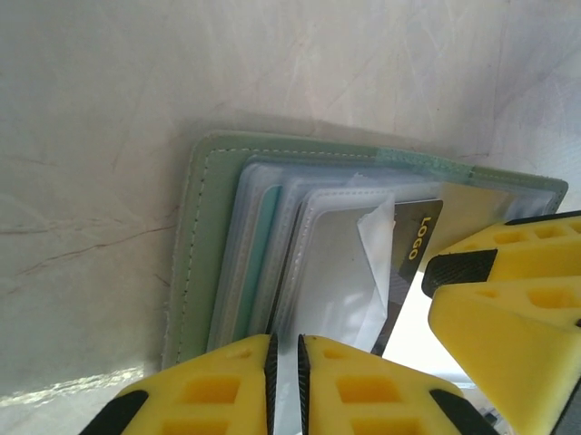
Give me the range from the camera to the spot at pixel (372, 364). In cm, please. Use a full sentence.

The spot at pixel (372, 364) appears at a camera distance of 7.1 centimetres.

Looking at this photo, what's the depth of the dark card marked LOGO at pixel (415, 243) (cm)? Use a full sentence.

The camera's distance to the dark card marked LOGO at pixel (415, 243) comes out to 11.2 centimetres.

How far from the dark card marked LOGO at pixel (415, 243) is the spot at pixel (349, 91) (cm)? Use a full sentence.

Measured point to point, the spot at pixel (349, 91) and the dark card marked LOGO at pixel (415, 243) are 5.1 centimetres apart.

